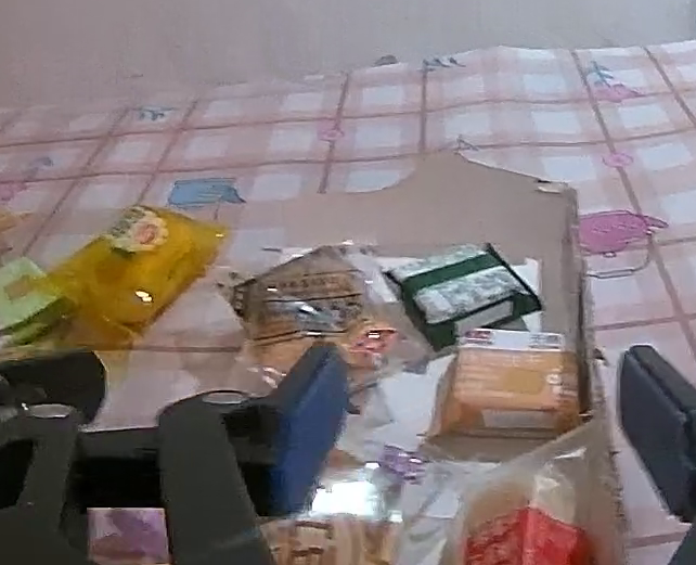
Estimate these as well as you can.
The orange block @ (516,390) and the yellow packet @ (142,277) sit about two hundred two millimetres from each other.
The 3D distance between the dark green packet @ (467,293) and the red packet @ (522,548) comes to one hundred fifty-nine millimetres.
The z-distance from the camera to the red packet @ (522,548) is two hundred thirty-two millimetres.
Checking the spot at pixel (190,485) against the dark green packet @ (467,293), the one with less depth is the spot at pixel (190,485).
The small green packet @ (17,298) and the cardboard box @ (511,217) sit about two hundred seventy-eight millimetres from each other.
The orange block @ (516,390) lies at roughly three hundred eighteen millimetres from the camera.
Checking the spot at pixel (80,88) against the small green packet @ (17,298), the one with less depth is the small green packet @ (17,298).
